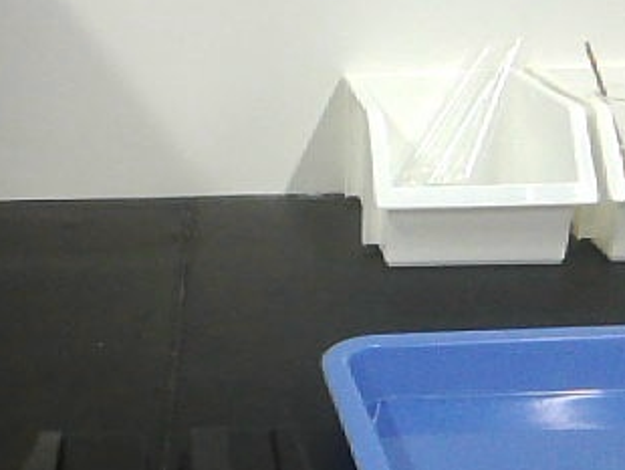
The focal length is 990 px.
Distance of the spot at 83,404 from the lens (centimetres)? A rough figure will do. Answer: roughly 54 cm
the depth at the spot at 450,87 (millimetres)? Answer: roughly 924 mm
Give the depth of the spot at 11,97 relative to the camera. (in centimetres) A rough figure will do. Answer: roughly 89 cm
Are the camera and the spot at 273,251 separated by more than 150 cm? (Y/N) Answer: N
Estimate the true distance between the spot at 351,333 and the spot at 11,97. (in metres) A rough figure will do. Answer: roughly 0.44 m
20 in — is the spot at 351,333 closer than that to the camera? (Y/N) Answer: N
